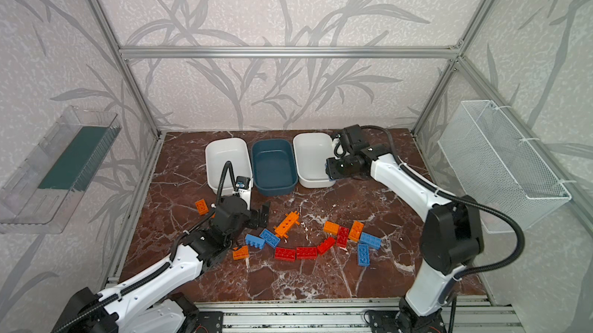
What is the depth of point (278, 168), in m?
1.095
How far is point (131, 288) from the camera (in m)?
0.460
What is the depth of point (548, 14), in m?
0.680
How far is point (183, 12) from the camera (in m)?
0.876
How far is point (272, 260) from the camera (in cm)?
87.2
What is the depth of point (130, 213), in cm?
102.2
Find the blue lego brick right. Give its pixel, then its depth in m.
(367, 239), 0.890 m
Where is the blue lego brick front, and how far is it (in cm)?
(363, 254), 86.3 cm
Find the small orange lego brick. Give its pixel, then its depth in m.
(200, 204), 0.974 m
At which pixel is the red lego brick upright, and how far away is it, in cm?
(343, 233), 91.3 cm
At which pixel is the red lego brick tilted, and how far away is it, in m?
(323, 247), 0.876 m
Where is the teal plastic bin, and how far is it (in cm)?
(275, 170), 108.7 cm
